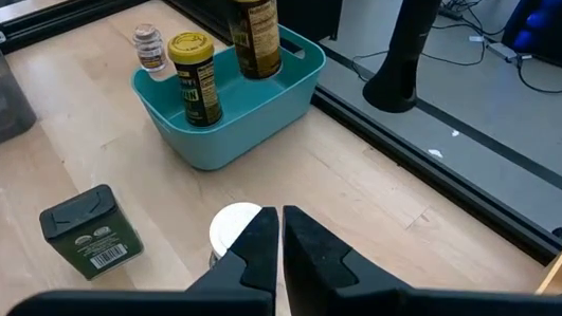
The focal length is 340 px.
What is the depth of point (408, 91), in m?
1.621
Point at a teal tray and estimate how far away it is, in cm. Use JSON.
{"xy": [254, 115], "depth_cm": 35.0}
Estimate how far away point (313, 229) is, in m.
0.085
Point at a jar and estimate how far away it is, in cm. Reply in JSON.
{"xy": [148, 41], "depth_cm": 48.9}
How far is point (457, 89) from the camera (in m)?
1.767
